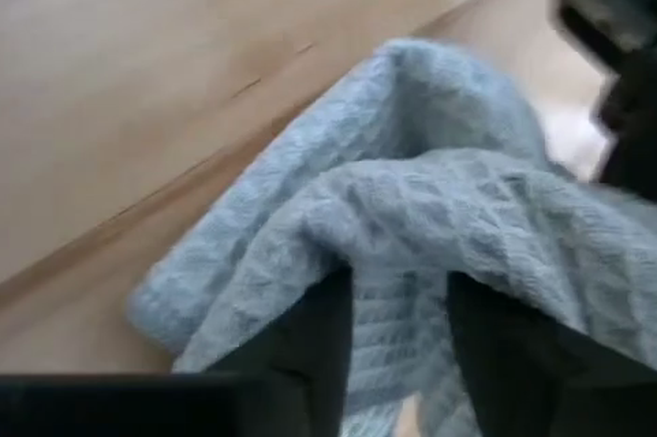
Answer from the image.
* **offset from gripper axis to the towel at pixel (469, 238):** right: 10 millimeters and up: 23 millimeters
